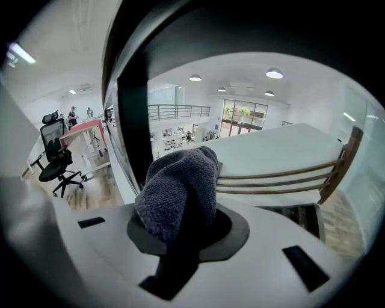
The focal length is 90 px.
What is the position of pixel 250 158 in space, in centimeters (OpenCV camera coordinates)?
(96.9, 12.5, 134.3)

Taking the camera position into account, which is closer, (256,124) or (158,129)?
(158,129)

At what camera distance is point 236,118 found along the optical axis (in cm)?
655.7

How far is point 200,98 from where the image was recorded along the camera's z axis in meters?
6.487

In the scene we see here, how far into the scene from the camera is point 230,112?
669.2 centimetres

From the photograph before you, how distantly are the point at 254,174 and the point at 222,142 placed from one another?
79.3 cm

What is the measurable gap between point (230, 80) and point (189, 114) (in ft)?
11.549

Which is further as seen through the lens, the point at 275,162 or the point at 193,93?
the point at 193,93

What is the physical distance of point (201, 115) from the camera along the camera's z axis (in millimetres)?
7205

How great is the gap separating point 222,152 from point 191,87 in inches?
232.17

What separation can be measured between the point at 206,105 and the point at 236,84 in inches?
127.72

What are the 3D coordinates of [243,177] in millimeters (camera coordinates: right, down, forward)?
(921, 458, 1465)

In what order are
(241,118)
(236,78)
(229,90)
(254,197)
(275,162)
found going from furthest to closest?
(241,118) > (229,90) > (236,78) > (254,197) > (275,162)

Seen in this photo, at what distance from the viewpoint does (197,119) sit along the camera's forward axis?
6794 millimetres

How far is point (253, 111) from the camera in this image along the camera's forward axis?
5.494 meters

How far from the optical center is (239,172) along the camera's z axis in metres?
1.537

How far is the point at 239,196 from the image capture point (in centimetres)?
158.4
